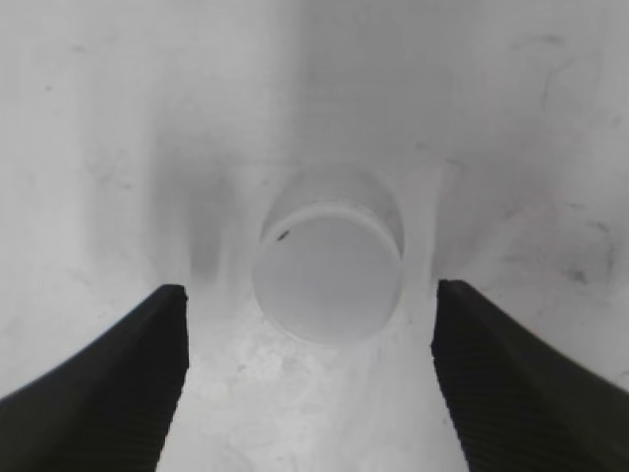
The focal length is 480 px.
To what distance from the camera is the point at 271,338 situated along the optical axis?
12.9 cm

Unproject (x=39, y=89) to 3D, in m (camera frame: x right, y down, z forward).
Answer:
(-0.064, -0.030, 0.113)

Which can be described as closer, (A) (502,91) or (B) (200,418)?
(A) (502,91)

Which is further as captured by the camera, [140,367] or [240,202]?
[240,202]

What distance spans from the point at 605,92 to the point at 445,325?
0.063 meters

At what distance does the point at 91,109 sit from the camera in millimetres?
114

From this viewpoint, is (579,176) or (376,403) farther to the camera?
(376,403)

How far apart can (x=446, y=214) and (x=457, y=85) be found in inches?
1.19

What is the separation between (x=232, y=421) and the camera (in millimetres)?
137

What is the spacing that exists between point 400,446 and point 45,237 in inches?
4.35

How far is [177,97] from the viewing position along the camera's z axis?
0.367ft

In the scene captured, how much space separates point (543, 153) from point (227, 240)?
7.8 cm

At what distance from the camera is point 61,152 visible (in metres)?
0.117

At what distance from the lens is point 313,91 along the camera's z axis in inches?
4.33

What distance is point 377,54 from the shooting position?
0.351 ft

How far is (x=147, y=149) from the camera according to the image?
11.6 cm

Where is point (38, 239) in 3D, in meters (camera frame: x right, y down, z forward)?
(-0.071, 0.005, 0.124)

